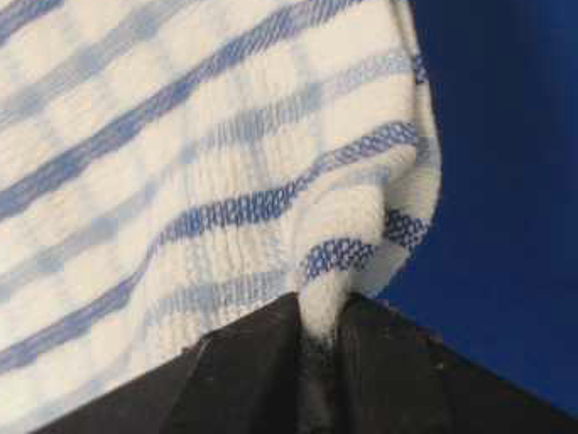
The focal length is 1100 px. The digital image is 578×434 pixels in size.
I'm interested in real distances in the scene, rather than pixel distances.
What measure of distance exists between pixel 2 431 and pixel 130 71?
3.17 inches

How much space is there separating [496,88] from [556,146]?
0.067 feet

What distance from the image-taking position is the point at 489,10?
10.90 inches

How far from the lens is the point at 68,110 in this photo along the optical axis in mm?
235

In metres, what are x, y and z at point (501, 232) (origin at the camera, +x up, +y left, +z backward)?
(-0.004, -0.049, -0.254)

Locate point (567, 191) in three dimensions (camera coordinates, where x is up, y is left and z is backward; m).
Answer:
(0.006, -0.066, -0.259)

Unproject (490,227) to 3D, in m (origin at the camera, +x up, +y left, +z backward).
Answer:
(-0.002, -0.047, -0.255)

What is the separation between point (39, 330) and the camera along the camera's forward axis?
0.233 m

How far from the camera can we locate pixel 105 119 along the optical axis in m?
0.231

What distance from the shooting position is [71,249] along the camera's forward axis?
0.233m

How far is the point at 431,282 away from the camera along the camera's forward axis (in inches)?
9.78

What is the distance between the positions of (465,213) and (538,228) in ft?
0.057

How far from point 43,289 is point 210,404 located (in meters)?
0.143

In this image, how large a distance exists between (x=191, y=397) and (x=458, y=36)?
0.190 meters

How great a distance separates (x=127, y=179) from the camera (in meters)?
0.228

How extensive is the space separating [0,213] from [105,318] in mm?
35

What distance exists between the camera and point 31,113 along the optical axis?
0.237m

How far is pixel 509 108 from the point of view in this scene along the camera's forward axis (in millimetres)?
267
